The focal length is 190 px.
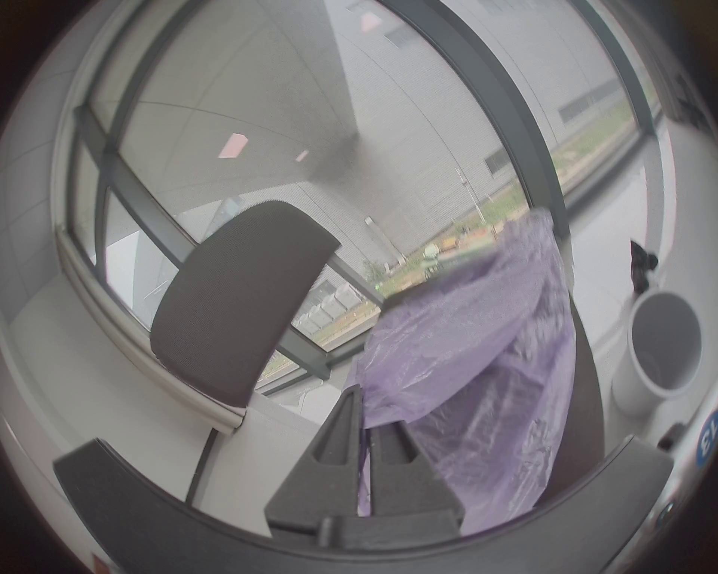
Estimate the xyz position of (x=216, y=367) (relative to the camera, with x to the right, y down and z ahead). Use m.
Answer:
(-0.193, 0.108, 0.213)

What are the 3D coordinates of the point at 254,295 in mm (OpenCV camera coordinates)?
(-169, 13, 286)

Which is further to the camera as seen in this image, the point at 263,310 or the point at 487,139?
the point at 487,139

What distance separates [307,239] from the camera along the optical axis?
1.272 feet

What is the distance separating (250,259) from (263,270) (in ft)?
0.098

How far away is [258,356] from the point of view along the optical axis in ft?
0.842

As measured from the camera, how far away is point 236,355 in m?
0.236

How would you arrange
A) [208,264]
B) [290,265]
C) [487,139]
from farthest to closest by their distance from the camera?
[487,139]
[290,265]
[208,264]

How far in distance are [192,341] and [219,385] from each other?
69mm

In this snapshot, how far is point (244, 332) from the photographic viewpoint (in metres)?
0.256

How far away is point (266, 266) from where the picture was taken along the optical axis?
31.5 cm

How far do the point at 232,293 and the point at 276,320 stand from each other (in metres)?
0.082

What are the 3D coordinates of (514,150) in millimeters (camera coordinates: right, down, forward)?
(586, -518, 511)

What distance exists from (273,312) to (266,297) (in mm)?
27

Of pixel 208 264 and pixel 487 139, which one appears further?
pixel 487 139

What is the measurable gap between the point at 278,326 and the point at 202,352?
12.0 centimetres

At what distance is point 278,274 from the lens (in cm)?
32.4

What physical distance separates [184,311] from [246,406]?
0.528ft

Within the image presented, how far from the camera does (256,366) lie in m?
0.249

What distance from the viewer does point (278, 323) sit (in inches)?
11.66

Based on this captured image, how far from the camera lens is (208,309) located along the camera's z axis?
23.6 cm

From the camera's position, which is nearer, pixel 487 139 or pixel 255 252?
pixel 255 252

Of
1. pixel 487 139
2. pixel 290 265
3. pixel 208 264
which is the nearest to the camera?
pixel 208 264
